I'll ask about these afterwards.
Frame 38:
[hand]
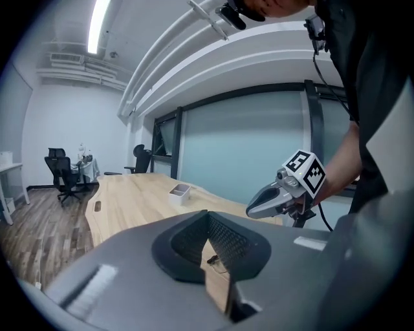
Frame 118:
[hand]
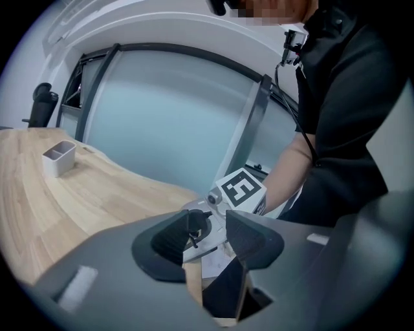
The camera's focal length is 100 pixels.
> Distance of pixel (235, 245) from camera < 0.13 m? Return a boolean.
true
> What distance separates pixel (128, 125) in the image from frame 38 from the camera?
2.20 m
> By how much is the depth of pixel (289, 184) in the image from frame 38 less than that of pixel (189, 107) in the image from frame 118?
0.57 m
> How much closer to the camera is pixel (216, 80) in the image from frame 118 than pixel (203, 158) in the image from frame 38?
0.60 m
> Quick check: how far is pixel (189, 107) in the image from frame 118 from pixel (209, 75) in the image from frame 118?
0.37 m
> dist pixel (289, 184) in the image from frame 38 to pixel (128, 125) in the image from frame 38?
3.30 m
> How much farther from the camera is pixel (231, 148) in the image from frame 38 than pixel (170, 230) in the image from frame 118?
0.98 m
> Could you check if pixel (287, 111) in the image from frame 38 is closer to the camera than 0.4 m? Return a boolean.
false
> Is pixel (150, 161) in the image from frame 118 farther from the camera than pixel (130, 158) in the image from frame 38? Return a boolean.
false
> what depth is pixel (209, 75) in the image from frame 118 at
0.69 m
